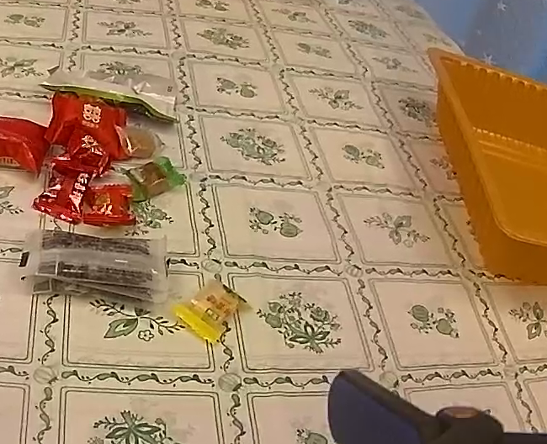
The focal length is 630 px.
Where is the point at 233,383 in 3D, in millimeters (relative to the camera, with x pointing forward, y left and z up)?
(343, 20, -89)

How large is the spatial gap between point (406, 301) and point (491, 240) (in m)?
0.088

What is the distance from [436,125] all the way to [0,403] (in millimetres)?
493

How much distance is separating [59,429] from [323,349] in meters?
0.164

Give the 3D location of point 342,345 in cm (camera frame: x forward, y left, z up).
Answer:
(38.5, -4.5, -7.5)

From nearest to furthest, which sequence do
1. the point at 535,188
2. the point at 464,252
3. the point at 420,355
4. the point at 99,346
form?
the point at 99,346 → the point at 420,355 → the point at 464,252 → the point at 535,188

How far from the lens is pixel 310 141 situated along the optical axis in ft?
1.760

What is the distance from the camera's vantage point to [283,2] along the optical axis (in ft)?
2.436

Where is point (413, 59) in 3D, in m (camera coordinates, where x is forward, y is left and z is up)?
(0.724, -0.172, 0.190)

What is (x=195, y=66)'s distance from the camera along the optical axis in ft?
1.899

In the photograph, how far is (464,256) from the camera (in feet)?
1.586

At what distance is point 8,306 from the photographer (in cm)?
33.3

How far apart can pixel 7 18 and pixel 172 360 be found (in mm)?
406

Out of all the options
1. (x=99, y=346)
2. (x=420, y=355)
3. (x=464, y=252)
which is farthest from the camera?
(x=464, y=252)

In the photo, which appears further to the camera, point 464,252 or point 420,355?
point 464,252

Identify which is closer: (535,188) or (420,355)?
(420,355)

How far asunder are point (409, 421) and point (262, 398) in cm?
24.4

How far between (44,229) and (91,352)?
0.085m

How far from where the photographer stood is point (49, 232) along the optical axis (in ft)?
1.180

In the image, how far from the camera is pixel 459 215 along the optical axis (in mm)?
522

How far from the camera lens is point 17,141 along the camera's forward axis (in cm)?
39.8

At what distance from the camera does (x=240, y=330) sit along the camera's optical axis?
371 millimetres
